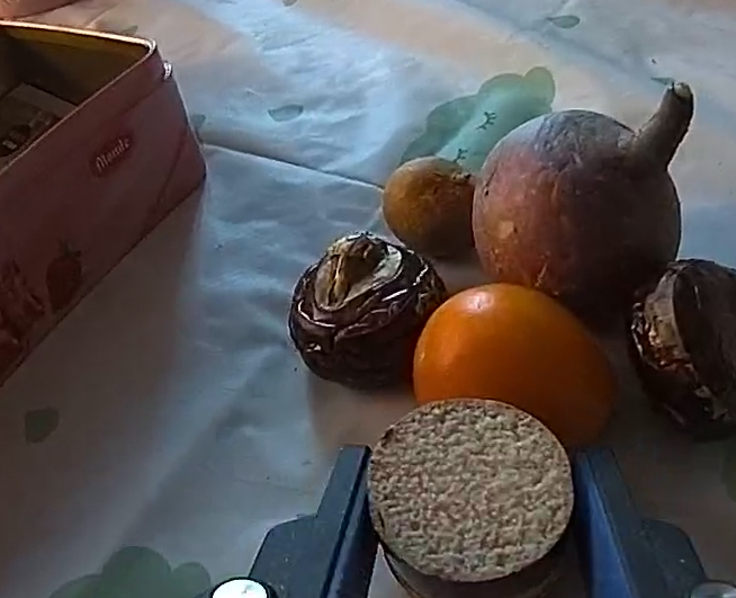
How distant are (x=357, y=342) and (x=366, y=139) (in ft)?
0.314

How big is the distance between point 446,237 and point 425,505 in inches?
3.13

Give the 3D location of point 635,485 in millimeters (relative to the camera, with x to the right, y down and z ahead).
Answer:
(52, 38, 126)

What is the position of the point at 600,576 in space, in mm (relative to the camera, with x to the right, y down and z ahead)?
(32, 40, 88)

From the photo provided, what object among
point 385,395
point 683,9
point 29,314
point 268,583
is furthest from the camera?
point 683,9

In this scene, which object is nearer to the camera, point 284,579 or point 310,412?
point 284,579

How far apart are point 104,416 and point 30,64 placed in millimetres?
189

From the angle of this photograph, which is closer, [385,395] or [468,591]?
[468,591]

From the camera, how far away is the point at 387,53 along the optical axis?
0.255 metres

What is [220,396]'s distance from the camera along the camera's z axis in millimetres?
160

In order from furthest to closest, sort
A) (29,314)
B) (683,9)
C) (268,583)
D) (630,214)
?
1. (683,9)
2. (29,314)
3. (630,214)
4. (268,583)

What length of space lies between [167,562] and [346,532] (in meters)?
0.058

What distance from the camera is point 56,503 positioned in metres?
0.148

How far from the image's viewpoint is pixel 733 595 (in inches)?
2.76

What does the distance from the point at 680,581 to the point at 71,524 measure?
128mm

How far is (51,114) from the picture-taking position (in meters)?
0.270

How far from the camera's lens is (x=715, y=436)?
12.2 cm

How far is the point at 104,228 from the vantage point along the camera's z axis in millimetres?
194

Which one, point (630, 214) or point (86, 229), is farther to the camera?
point (86, 229)

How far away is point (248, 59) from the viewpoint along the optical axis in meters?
0.272

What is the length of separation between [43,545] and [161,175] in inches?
4.51

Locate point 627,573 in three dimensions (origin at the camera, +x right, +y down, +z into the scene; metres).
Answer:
(0.032, 0.036, 0.079)

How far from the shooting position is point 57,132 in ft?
0.562
